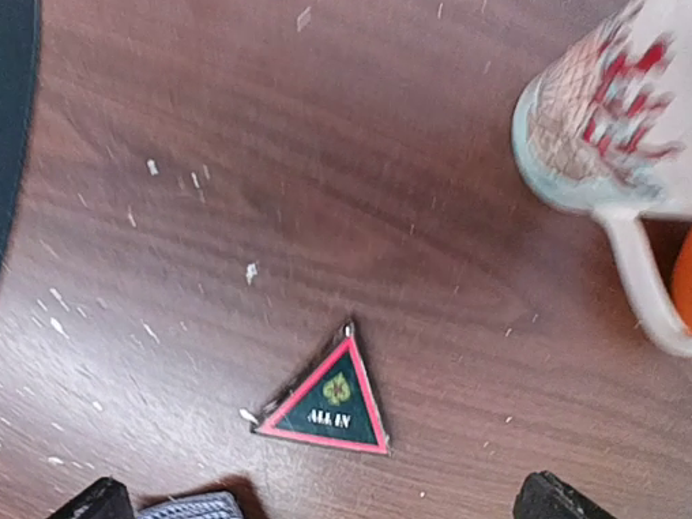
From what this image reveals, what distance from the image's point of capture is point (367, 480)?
21.7 centimetres

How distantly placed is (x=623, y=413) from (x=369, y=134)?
0.221m

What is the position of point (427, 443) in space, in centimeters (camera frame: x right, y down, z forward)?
(4.2, 9.3, 22.1)

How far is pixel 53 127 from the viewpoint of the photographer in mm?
189

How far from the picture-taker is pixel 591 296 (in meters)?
0.230

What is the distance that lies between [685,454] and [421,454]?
0.211m

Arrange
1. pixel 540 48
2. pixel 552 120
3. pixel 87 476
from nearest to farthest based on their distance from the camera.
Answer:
pixel 552 120
pixel 87 476
pixel 540 48

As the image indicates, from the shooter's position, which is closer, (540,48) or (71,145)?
(71,145)

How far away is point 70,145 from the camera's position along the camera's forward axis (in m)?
0.191

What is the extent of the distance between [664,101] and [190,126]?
7.41 inches

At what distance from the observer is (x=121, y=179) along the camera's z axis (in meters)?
0.195

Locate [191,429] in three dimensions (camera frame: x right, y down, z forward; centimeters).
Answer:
(-7.4, 8.2, 20.5)

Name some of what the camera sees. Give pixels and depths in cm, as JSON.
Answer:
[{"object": "white patterned mug", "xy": [639, 116], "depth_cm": 12.0}]

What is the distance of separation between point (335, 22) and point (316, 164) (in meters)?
0.072

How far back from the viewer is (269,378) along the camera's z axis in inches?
8.21

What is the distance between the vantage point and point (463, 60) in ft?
0.704

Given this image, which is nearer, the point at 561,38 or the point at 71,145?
the point at 71,145

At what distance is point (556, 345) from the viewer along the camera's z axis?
0.228m
